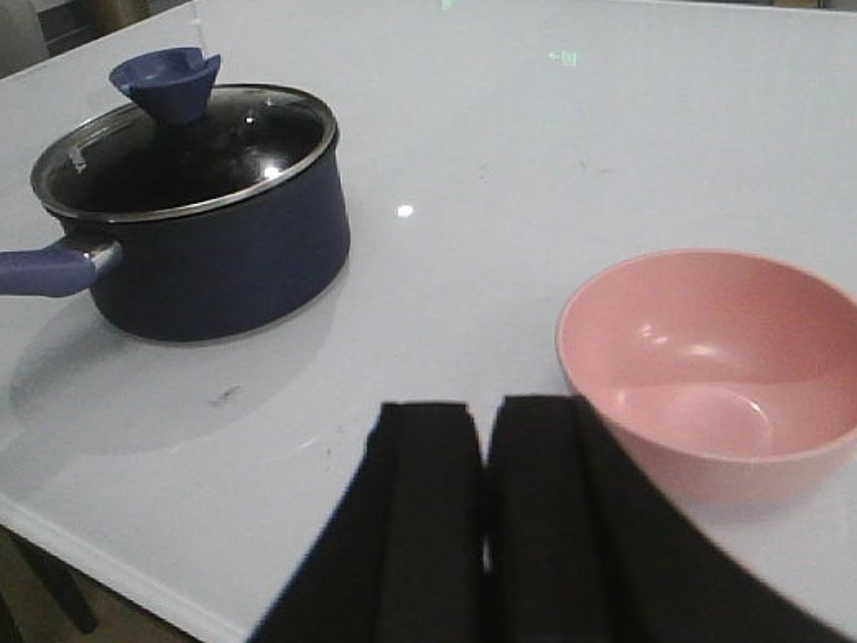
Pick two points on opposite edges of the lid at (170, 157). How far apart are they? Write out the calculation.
Real span ≈ 16.4 cm
Edge pixels: (32, 185), (335, 124)
Apparent span = √((335 - 32)² + (185 - 124)²) = 309 px
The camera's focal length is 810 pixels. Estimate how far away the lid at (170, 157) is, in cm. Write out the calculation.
Distance = focal length · real span / apparent span = 810 · 16.4 / 309 = 43.0 cm
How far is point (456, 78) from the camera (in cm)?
78.7
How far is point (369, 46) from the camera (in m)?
0.879
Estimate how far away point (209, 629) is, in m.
0.311
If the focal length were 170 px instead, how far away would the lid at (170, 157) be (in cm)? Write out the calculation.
Distance = focal length · real span / apparent span = 170 · 16.4 / 309 = 9.0 cm
